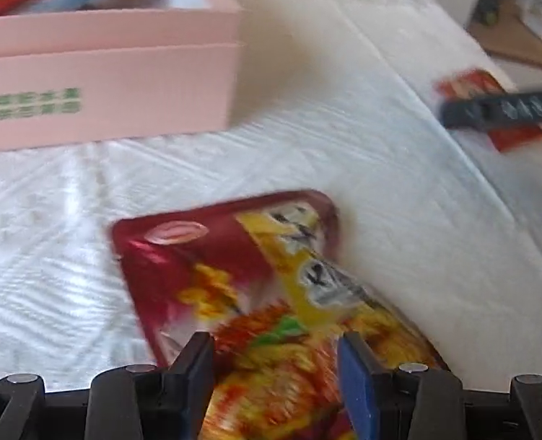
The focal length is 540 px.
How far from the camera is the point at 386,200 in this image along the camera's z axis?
0.268 m

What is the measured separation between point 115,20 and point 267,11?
22.1 cm

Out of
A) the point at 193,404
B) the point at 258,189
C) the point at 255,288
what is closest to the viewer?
the point at 193,404

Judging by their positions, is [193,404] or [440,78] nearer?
[193,404]

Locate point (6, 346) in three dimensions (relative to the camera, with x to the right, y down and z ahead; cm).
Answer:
(-9.0, 4.3, 16.5)

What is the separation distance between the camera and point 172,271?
19.2 centimetres

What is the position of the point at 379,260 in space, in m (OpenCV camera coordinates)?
(0.048, 0.018, 0.235)

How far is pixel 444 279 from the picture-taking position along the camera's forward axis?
0.773 feet

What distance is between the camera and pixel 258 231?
208 millimetres

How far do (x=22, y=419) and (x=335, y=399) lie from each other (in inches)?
4.35

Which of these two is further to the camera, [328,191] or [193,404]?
[328,191]

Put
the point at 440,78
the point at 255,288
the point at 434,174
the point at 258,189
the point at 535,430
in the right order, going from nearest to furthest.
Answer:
the point at 535,430, the point at 255,288, the point at 258,189, the point at 434,174, the point at 440,78

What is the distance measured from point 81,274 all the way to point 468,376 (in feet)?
0.508

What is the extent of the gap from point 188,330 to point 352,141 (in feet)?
0.539

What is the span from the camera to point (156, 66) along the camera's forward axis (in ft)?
0.765

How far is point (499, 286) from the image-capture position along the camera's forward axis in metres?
0.240

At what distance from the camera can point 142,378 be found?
9.9cm

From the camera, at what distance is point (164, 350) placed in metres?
0.174

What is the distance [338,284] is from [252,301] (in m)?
0.034

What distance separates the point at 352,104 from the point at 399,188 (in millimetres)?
78

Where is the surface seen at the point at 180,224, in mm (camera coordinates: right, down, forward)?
(-35, 2, 209)

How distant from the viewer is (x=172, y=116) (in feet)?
0.844
